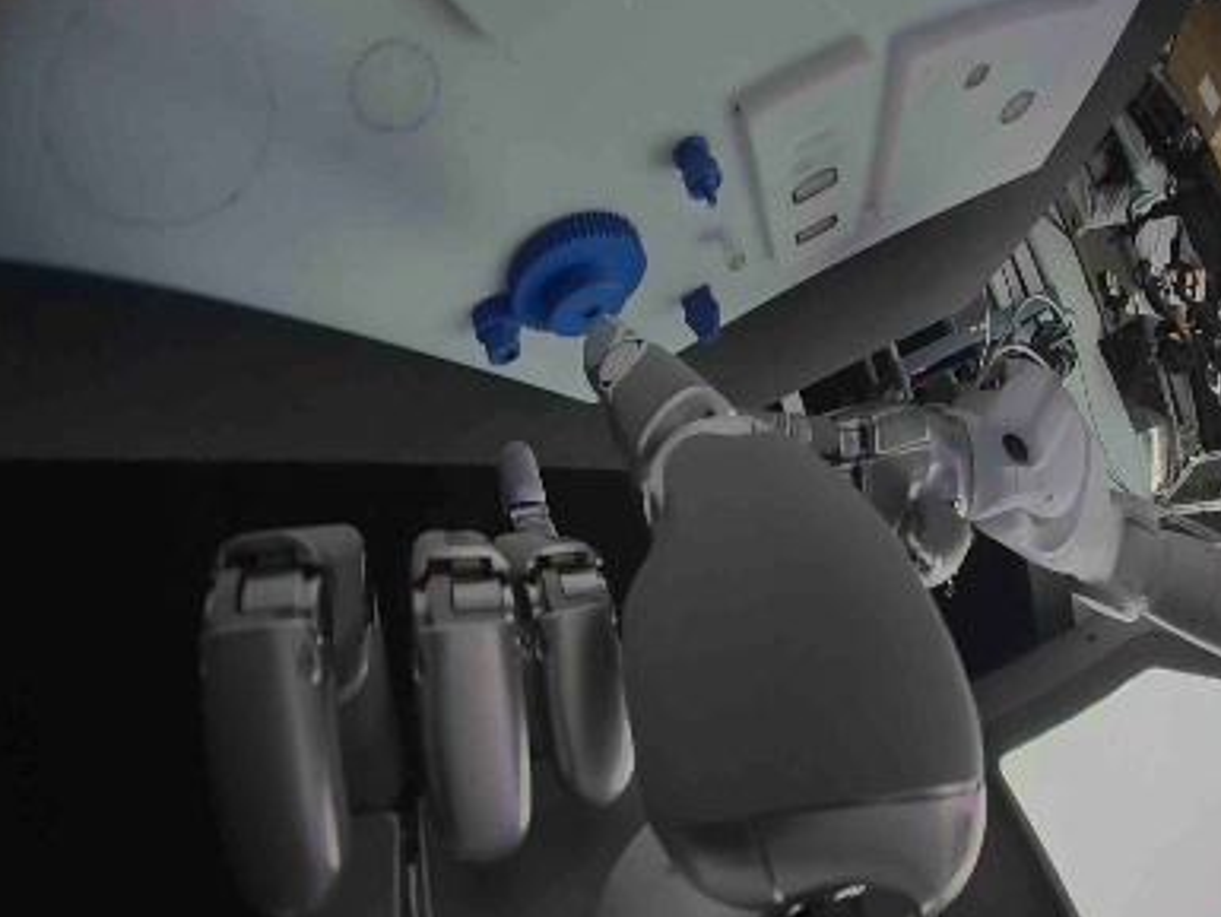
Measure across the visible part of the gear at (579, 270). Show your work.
Real span ~ 5.6 cm
Opposite edges: (516, 311), (636, 234)
Apparent span = sqrt((636 - 516)**2 + (311 - 234)**2) = 143 px
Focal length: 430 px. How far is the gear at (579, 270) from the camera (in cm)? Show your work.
Depth = focal length * real span / apparent span = 430 * 5.6 / 143 = 16.8 cm
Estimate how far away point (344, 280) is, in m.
0.122
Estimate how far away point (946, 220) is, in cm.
25.3
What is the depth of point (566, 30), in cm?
8.1
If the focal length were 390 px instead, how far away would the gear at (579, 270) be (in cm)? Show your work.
Depth = focal length * real span / apparent span = 390 * 5.6 / 143 = 15.3 cm
